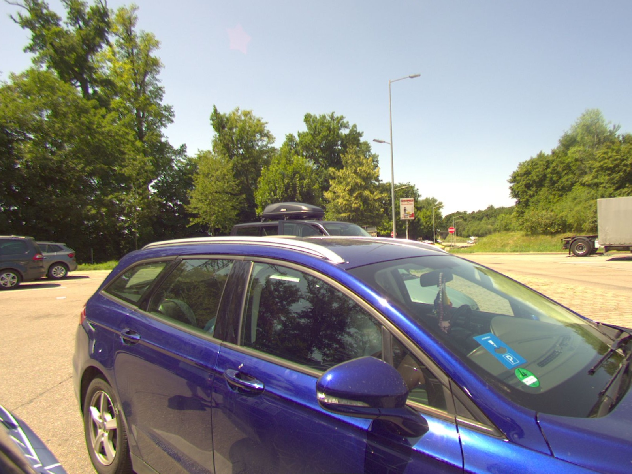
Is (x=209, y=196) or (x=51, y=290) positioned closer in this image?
(x=51, y=290)

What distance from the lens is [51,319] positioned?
314 inches

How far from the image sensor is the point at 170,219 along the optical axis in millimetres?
38078

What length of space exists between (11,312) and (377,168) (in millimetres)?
19400

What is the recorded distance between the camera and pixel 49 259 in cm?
1622

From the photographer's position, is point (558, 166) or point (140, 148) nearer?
point (140, 148)

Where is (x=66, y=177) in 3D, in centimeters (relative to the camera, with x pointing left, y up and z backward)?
(1607, 376, -2619)

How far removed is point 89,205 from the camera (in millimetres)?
25501

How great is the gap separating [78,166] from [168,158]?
1741 cm

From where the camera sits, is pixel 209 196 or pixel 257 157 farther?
pixel 257 157

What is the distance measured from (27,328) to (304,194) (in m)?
28.7

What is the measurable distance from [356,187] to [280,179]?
1244 centimetres

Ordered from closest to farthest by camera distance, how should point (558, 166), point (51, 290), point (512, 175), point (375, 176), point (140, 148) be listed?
point (51, 290) → point (375, 176) → point (140, 148) → point (558, 166) → point (512, 175)

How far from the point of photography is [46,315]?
8.54 m

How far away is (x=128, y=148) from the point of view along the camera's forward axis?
30.7 m

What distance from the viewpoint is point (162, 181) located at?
39.0 m

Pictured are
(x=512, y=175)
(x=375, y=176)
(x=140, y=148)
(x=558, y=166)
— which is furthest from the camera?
(x=512, y=175)

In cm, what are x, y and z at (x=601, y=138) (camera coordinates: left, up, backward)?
(-3020, 1008, -4025)

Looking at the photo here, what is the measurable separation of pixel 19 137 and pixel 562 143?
2144 inches

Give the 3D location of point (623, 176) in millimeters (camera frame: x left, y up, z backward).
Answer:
(-27151, 5157, -33583)

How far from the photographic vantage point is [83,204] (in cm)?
2531

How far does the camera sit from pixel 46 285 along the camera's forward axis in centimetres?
1483

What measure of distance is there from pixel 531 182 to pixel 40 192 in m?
46.9
